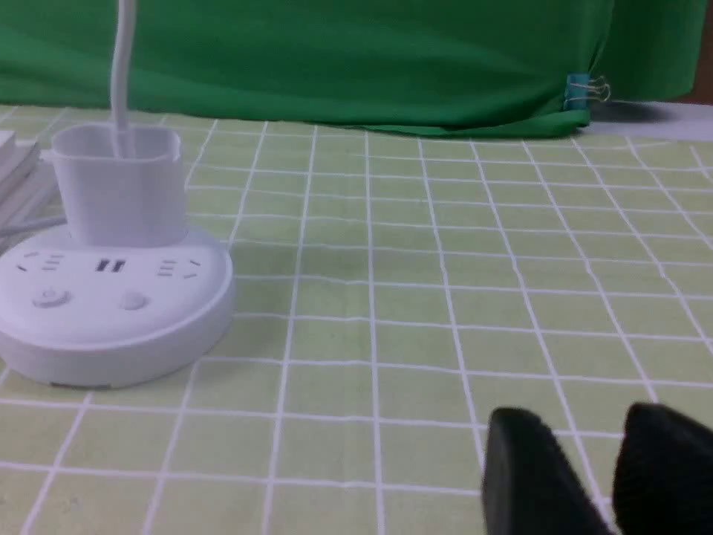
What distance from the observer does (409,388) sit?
35.1 centimetres

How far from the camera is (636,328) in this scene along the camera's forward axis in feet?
1.333

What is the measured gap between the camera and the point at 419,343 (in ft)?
1.255

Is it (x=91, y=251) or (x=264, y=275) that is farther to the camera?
(x=264, y=275)

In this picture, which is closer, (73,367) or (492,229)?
(73,367)

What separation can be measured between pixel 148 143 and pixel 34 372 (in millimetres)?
138

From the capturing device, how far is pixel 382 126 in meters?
0.638

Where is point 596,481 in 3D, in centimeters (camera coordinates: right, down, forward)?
(10.9, 9.7, 30.8)

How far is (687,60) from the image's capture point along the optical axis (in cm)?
65.2

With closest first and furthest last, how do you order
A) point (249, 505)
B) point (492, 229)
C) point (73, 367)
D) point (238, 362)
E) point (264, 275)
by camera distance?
1. point (249, 505)
2. point (73, 367)
3. point (238, 362)
4. point (264, 275)
5. point (492, 229)

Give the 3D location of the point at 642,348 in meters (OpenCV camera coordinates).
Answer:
(0.163, 0.046, 0.390)

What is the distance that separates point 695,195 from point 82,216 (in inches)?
18.26

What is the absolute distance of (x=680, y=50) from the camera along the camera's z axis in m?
0.645

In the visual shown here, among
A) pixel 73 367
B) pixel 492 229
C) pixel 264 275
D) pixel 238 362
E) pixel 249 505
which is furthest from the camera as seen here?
pixel 492 229

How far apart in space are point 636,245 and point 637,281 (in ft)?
0.160

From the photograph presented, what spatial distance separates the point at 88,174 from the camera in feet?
1.203

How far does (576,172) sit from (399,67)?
0.607 ft

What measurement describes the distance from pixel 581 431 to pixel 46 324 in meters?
0.269

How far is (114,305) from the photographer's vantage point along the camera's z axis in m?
0.345

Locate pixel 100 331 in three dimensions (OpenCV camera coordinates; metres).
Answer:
(-0.127, 0.032, 0.330)

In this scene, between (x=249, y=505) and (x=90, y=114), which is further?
(x=90, y=114)

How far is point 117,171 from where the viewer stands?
365 mm

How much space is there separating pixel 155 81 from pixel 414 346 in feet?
1.327
